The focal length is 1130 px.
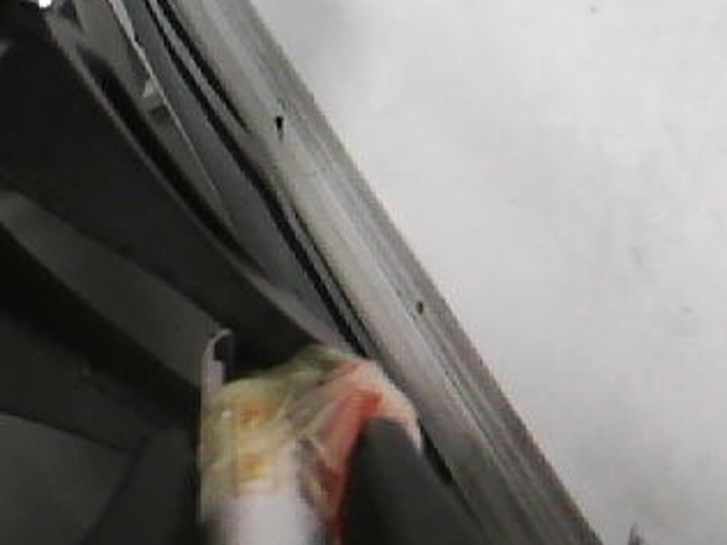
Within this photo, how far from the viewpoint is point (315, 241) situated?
10.80 inches

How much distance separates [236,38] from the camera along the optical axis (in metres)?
0.294

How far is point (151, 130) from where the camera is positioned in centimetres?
18.3

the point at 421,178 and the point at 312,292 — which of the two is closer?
the point at 421,178

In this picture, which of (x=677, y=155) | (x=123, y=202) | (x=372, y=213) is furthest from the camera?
(x=372, y=213)

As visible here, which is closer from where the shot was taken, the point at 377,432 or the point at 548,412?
the point at 377,432

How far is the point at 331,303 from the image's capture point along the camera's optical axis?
27.4 centimetres

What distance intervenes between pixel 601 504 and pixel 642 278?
46 mm

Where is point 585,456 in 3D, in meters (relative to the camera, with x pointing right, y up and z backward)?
(0.044, -0.036, -0.233)

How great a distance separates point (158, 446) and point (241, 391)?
0.032m

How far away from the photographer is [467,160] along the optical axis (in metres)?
0.248

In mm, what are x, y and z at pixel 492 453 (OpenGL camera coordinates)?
(27, -38, -243)

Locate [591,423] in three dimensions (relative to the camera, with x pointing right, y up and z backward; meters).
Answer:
(0.045, -0.030, -0.231)

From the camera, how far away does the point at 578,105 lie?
22.9cm

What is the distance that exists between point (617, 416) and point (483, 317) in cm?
3.5

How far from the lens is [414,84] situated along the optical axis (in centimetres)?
25.6

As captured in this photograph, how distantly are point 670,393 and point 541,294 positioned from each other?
0.032m

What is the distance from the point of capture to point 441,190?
0.828 feet

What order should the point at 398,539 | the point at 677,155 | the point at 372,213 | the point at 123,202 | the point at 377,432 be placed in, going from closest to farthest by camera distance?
1. the point at 398,539
2. the point at 377,432
3. the point at 123,202
4. the point at 677,155
5. the point at 372,213

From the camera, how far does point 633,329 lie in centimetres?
22.4

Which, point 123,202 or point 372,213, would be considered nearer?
point 123,202
